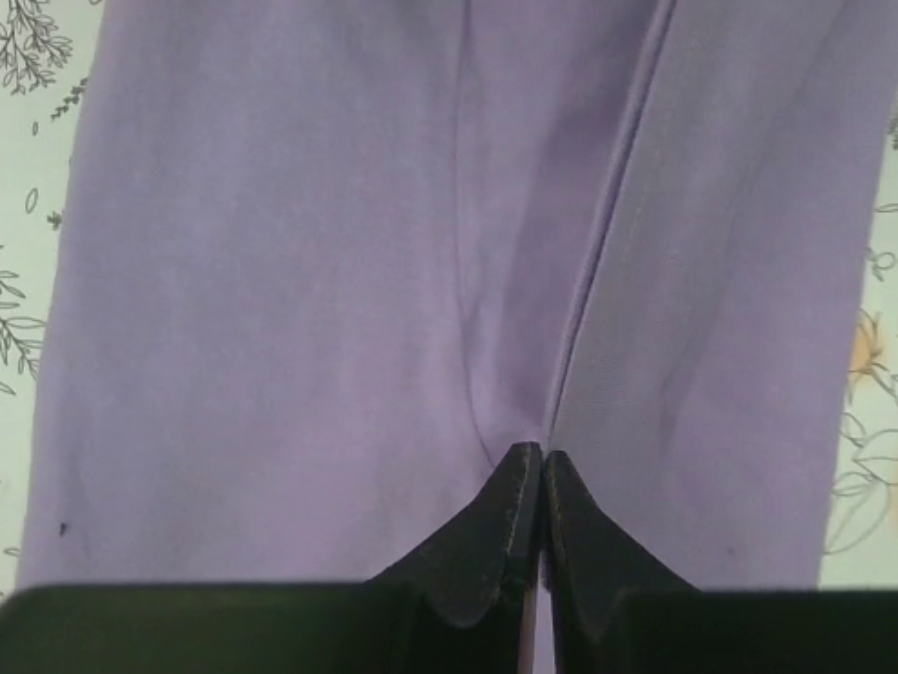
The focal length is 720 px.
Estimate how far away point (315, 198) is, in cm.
17.6
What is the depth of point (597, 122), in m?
0.182
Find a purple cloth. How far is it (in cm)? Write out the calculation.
Location: (424, 202)
Opposite edges: (61, 258), (863, 260)
Size in pixels = √((863 − 61)² + (260 − 258)²) = 802 px
Actual size ≈ 20.5 cm
Depth = focal length × actual size ÷ size in pixels = 720 × 20.5 ÷ 802 = 18.4 cm
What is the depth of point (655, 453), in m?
0.194
